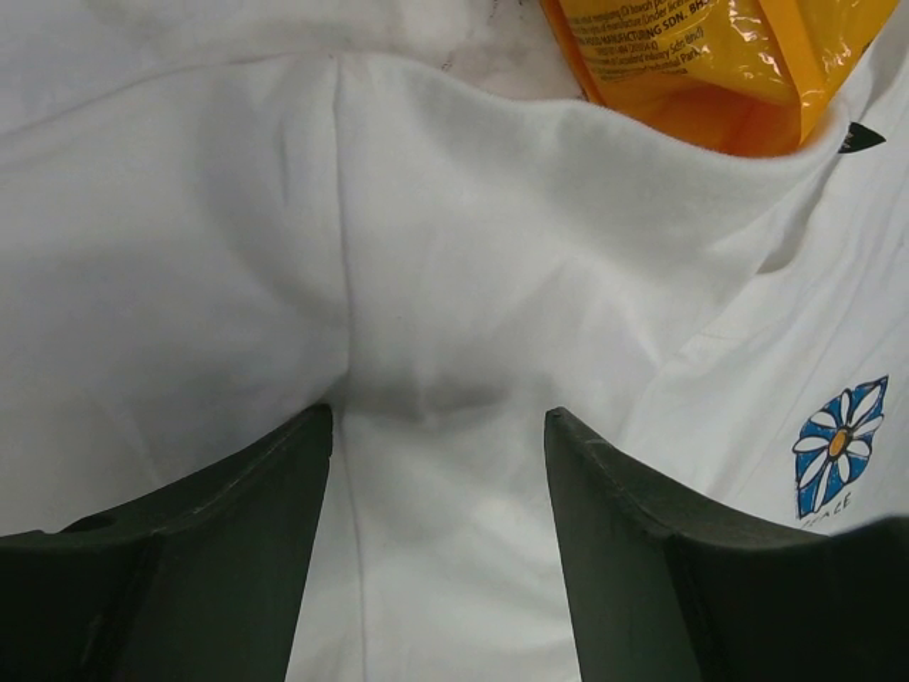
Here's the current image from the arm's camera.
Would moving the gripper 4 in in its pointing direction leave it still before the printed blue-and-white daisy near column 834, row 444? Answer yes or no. No.
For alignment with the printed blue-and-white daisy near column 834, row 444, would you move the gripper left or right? right
